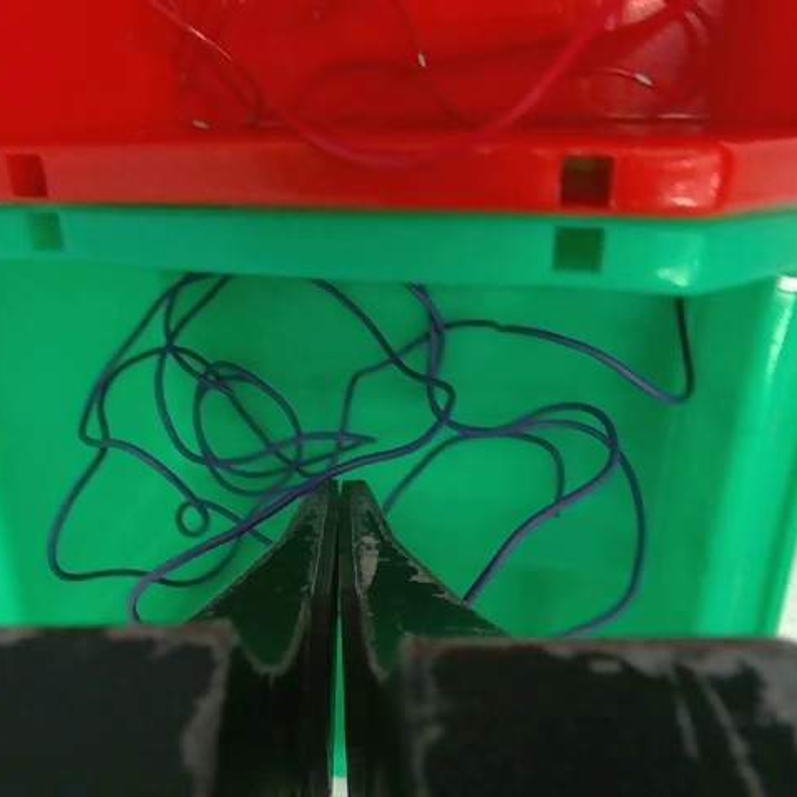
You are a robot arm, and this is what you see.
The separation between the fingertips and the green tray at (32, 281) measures 8 centimetres.
